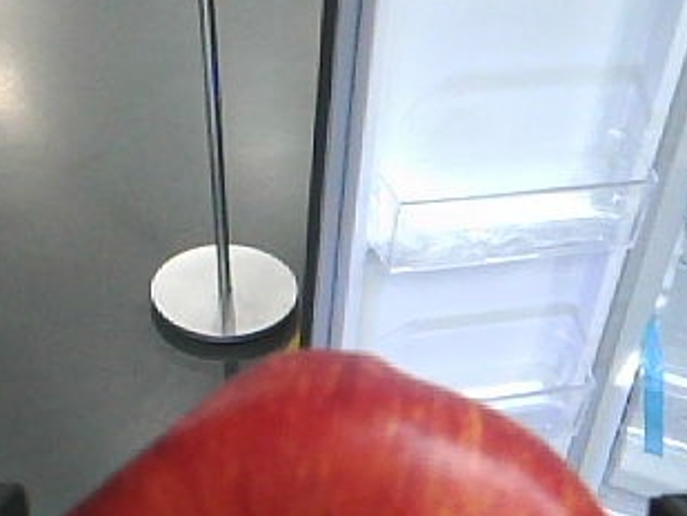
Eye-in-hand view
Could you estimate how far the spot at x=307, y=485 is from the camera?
I'd say 8.8 centimetres.
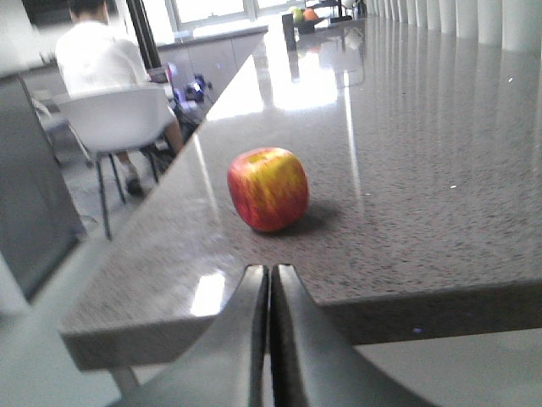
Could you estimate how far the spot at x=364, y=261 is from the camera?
I'd say 30.6 centimetres.
